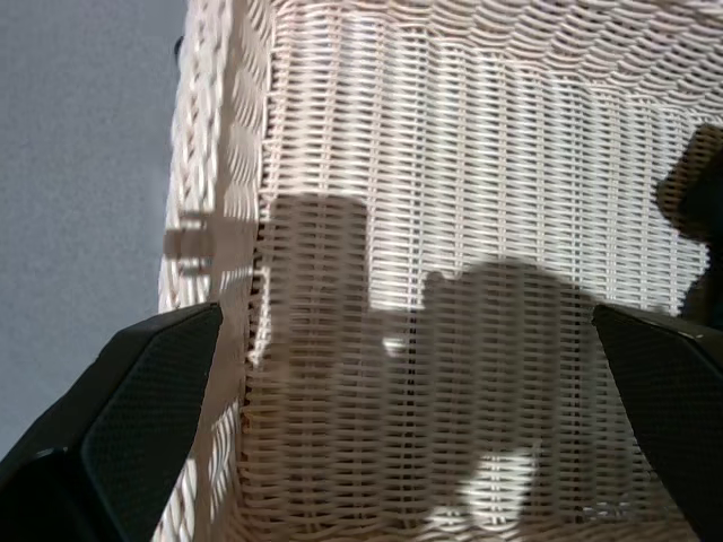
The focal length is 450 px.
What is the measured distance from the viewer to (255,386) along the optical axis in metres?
0.206

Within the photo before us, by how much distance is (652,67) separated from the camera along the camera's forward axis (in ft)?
0.792

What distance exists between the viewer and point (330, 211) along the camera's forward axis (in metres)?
0.219

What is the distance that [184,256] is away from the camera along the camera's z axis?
0.151 meters

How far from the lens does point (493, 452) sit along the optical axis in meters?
0.233

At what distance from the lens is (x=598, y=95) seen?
253 mm

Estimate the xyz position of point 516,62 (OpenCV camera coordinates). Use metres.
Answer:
(0.087, -0.115, 0.239)

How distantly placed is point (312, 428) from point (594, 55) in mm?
244

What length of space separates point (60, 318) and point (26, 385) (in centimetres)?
8.6

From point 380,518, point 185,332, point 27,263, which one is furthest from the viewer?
point 27,263

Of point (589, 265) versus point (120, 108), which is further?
point (120, 108)

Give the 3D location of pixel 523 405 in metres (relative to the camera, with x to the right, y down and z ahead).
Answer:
(0.091, 0.072, 0.240)

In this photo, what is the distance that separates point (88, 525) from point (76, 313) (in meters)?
0.555

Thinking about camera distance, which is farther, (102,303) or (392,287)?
(102,303)

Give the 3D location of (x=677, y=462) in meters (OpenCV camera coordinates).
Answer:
(0.059, 0.035, 0.080)

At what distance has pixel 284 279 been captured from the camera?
0.696 feet

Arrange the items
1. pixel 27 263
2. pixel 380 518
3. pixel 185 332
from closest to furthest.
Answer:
pixel 185 332, pixel 380 518, pixel 27 263

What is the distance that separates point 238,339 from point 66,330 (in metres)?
0.449

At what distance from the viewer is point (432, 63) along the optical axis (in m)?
0.233

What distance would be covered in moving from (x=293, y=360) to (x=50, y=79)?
21.63 inches

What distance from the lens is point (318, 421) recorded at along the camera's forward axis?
212mm

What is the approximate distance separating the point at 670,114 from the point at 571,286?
0.126 meters

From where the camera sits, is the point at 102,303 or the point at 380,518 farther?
the point at 102,303
